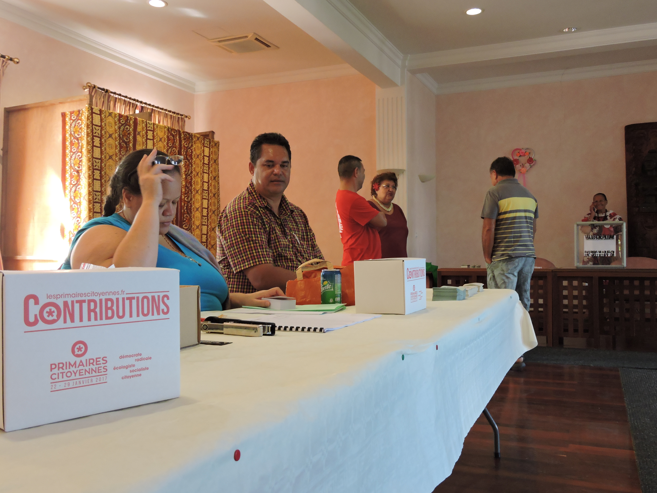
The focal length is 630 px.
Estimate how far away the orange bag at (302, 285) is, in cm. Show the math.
Edges: (286, 295), (331, 263)
True span ≈ 18.5 cm
Span in pixels = √((331 − 286)² + (295 − 263)²) = 55 px
Distance = focal length × true span / span in pixels = 630 × 18.5 / 55 = 211.9 cm
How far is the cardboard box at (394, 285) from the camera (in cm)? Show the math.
Edges: (354, 285), (426, 285)
True span ≈ 20.7 cm
Span in pixels = 426 − 354 = 72 px
Distance = focal length × true span / span in pixels = 630 × 20.7 / 72 = 181.1 cm
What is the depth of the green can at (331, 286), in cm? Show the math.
Edges: (330, 269), (331, 303)
True span ≈ 11.1 cm
Span in pixels = √((331 − 330)² + (303 − 269)²) = 34 px
Distance = focal length × true span / span in pixels = 630 × 11.1 / 34 = 205.7 cm
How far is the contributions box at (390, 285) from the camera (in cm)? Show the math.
Edges: (354, 285), (426, 285)
True span ≈ 20.7 cm
Span in pixels = 426 − 354 = 72 px
Distance = focal length × true span / span in pixels = 630 × 20.7 / 72 = 181.1 cm
